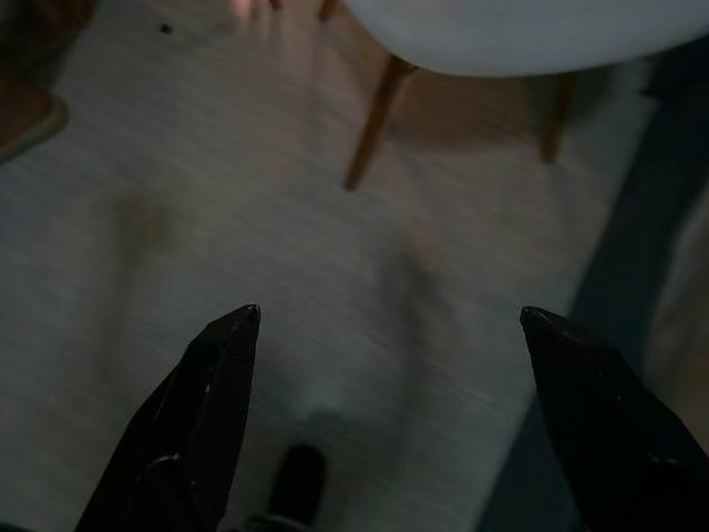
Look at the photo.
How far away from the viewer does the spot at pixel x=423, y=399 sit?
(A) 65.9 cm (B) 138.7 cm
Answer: A
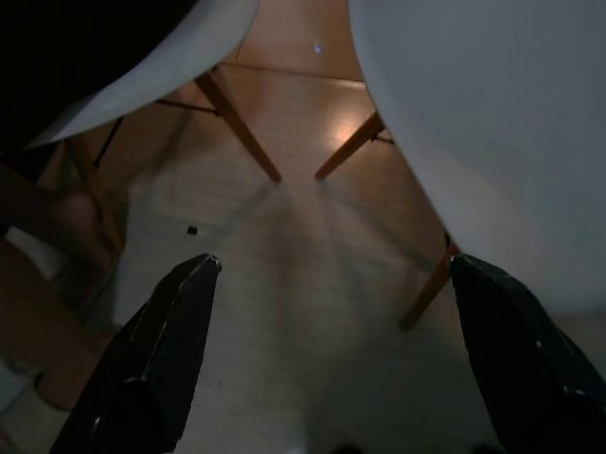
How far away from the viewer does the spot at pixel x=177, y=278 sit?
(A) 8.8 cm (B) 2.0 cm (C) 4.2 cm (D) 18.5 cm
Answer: A
